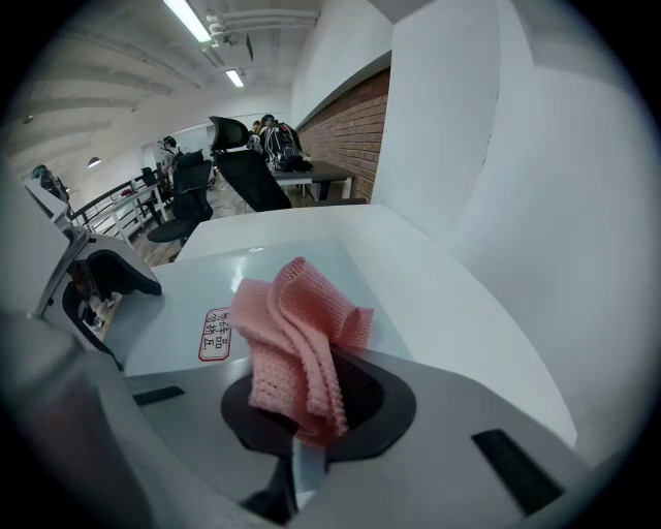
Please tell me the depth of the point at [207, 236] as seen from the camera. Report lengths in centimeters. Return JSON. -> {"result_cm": 32.7}
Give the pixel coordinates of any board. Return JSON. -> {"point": [207, 278]}
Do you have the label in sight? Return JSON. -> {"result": true}
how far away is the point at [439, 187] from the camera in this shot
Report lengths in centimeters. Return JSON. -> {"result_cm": 31.7}
